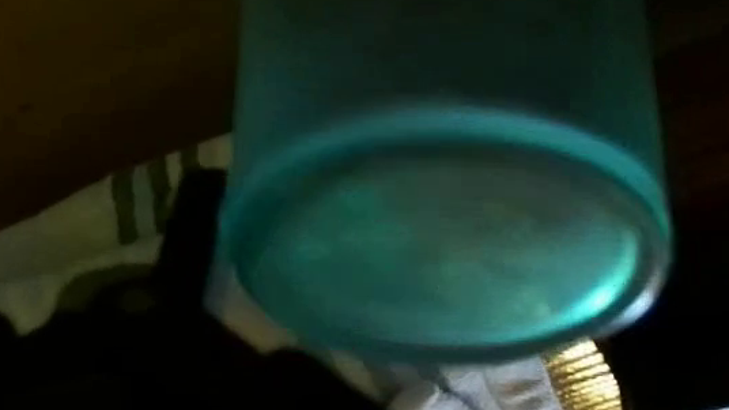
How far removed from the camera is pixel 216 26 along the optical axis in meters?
0.378

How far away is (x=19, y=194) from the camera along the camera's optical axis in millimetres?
433

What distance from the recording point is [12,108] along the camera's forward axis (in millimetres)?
388

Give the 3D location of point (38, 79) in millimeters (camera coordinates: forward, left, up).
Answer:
(379, 127, 49)

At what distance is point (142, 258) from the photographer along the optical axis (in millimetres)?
266

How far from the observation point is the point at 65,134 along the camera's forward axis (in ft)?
1.342

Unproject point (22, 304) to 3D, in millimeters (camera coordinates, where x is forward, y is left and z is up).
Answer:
(266, 92, -27)

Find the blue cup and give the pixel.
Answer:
[444,45]

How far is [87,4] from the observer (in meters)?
0.354

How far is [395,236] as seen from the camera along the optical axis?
0.130 metres

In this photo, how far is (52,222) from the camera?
277mm
